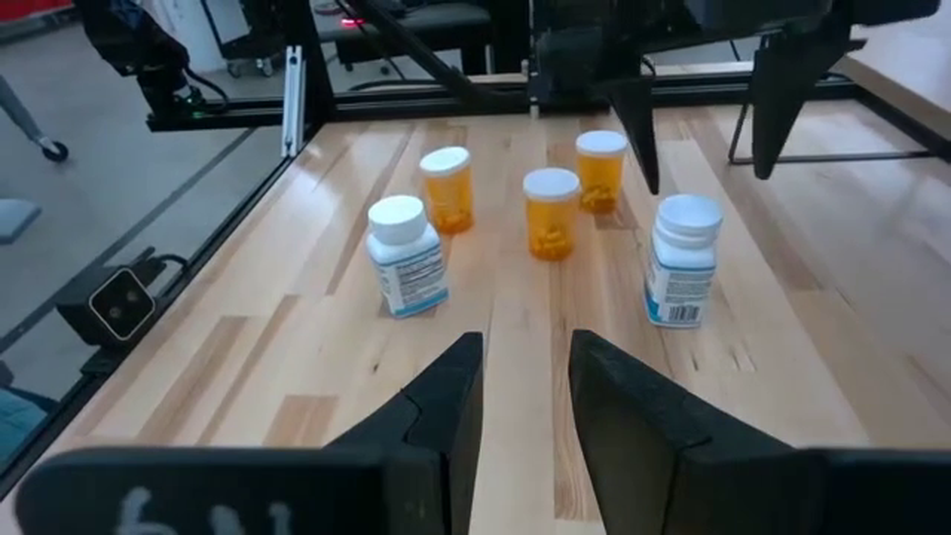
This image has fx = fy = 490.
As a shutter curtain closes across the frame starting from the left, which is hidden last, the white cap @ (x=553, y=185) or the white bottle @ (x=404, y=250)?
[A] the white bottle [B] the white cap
B
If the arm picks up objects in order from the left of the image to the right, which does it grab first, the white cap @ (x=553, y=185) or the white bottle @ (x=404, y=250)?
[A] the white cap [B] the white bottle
B
